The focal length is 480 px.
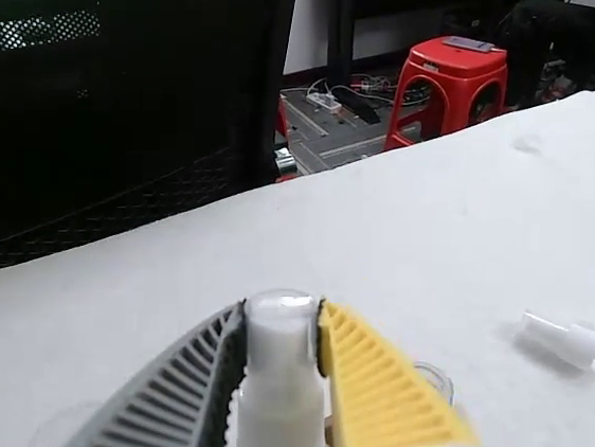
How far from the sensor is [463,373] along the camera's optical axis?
0.883 ft

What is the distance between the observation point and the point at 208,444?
82 millimetres

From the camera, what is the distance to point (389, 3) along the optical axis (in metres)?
1.846

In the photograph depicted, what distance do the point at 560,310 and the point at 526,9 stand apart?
1.513 meters

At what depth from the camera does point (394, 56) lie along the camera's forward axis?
203.8cm

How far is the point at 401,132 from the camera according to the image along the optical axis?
60.51 inches

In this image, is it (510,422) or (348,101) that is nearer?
(510,422)

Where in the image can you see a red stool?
(449, 82)

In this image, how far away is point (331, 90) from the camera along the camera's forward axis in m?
1.881

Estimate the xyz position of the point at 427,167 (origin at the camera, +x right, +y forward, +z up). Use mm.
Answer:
(111, 415, 48)

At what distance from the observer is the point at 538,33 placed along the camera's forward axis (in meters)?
1.502

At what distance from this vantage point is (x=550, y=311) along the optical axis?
30.3cm

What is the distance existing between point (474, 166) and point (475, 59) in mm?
1043

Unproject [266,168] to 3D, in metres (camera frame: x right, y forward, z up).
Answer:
(-0.036, 0.556, 0.063)

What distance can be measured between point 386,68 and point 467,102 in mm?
762

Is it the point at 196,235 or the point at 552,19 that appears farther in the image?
the point at 552,19

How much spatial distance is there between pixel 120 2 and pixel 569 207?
0.389 metres

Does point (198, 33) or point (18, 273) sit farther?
point (198, 33)
